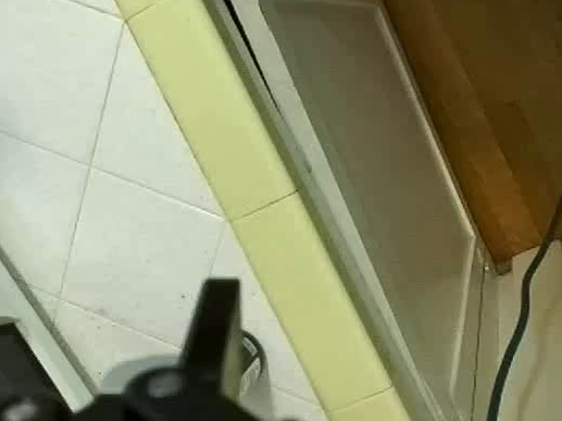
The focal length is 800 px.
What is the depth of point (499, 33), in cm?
133.4
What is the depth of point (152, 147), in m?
0.571
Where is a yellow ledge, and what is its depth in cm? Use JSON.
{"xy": [176, 13], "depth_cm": 53.8}
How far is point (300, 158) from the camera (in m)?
0.597
